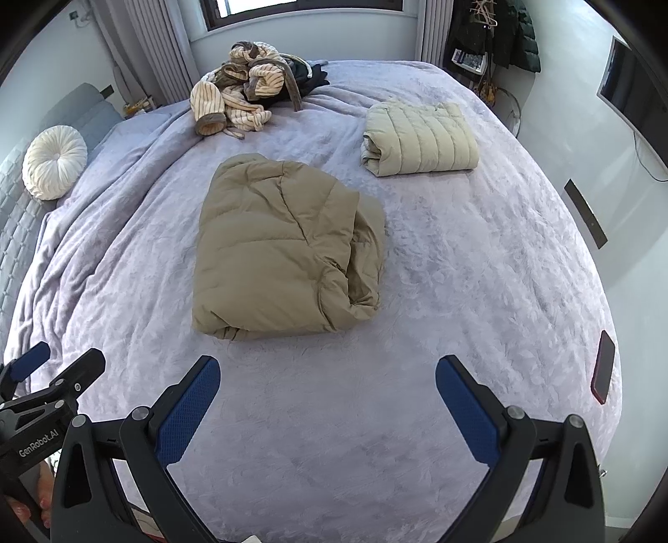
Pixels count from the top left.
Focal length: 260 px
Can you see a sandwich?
No.
Depth to the spot at pixel (483, 170), please. (in inches)
21.1 inches.
Where in the image can you see a folded quilted jacket?
(422, 138)
